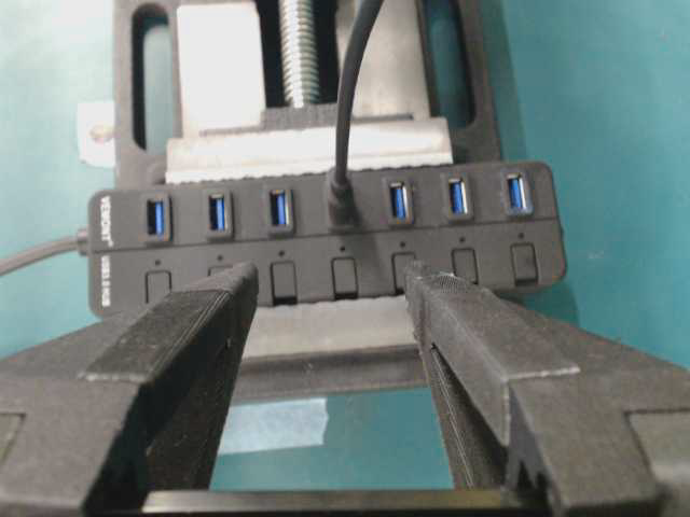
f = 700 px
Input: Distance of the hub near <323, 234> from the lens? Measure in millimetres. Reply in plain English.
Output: In camera coordinates, the hub near <323, 234> has a depth of 240 mm.
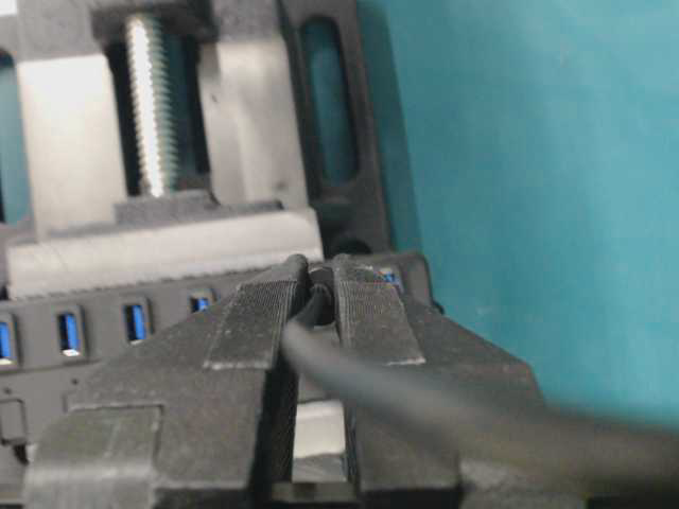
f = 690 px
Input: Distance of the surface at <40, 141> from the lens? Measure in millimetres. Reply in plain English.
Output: In camera coordinates, the surface at <40, 141> has a depth of 251 mm.
